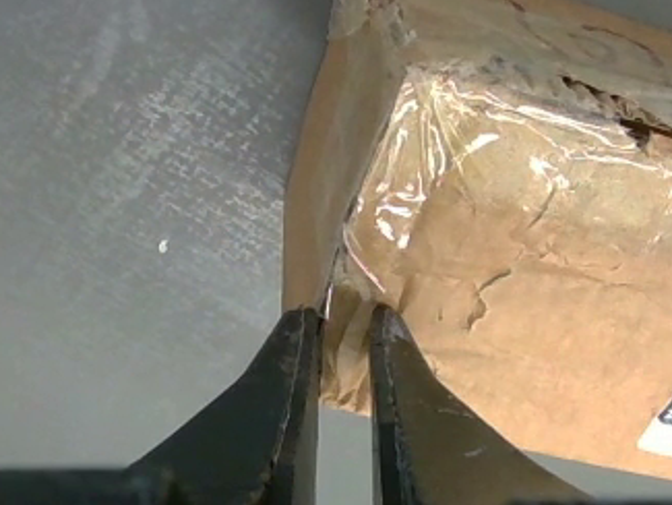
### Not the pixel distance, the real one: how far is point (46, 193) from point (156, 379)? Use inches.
Roughly 2.7 inches

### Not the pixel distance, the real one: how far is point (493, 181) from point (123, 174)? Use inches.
Roughly 4.5 inches

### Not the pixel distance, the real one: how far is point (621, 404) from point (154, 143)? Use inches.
Roughly 4.9 inches

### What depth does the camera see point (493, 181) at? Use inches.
Roughly 4.9 inches

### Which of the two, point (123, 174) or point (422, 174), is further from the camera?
Point (123, 174)

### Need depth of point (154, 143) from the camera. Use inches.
Roughly 7.9 inches

